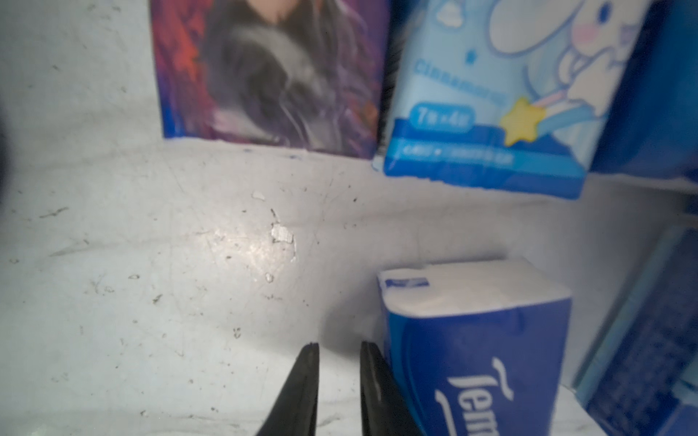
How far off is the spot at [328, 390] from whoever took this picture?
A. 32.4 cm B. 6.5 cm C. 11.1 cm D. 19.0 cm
C. 11.1 cm
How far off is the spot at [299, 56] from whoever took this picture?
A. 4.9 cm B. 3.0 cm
A. 4.9 cm
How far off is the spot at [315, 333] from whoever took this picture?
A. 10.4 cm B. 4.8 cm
A. 10.4 cm
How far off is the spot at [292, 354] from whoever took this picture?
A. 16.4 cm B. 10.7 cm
B. 10.7 cm
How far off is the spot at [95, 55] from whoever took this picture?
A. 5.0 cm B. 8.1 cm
B. 8.1 cm
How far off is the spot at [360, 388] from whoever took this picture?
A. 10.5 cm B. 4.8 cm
A. 10.5 cm
